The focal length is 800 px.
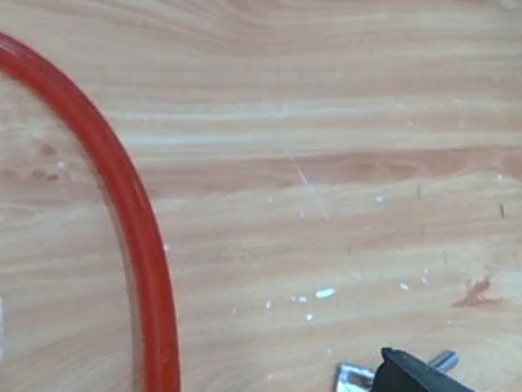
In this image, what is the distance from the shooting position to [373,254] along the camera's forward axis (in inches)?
13.68

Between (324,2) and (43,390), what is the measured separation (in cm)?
22.5

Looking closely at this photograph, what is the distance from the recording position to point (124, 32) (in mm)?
338

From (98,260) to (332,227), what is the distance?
103 millimetres

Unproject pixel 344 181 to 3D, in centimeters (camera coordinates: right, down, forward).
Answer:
(3.5, -0.6, 35.6)

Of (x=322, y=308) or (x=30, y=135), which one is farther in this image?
(x=322, y=308)

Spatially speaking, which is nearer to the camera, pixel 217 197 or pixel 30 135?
pixel 30 135

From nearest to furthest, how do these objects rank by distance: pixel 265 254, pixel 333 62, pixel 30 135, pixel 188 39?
1. pixel 30 135
2. pixel 265 254
3. pixel 188 39
4. pixel 333 62

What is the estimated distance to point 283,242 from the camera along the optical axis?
1.088ft

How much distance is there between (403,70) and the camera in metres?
0.394

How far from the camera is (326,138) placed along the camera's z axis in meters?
0.360

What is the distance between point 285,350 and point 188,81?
12.0 centimetres

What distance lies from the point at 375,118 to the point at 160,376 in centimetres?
16.3

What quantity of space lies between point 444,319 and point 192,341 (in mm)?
115

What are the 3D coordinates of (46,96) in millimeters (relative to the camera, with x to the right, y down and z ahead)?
(-84, -39, 307)

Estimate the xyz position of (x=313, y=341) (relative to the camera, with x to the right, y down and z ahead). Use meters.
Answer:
(0.020, 0.058, 0.320)

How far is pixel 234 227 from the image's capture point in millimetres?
325

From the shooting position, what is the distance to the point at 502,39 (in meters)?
0.429

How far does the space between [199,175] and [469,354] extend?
138 mm

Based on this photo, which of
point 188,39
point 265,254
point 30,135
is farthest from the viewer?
point 188,39

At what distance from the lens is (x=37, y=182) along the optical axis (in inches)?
11.69

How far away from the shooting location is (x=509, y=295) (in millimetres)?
369

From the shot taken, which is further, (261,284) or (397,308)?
(397,308)
